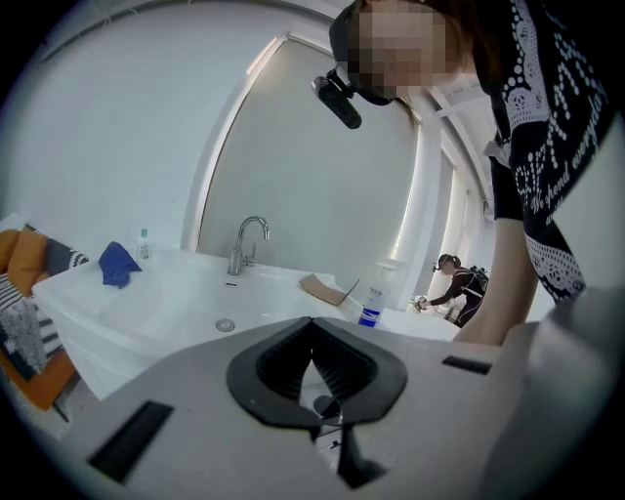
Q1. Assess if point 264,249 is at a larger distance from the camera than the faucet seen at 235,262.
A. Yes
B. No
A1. A

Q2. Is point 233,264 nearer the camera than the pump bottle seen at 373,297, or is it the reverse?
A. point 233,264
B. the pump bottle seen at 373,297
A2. B

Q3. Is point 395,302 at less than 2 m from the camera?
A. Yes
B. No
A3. A

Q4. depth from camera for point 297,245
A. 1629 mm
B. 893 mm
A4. B

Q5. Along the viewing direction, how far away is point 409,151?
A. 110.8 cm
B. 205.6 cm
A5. A

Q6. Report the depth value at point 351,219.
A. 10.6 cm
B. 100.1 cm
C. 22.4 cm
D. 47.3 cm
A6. B

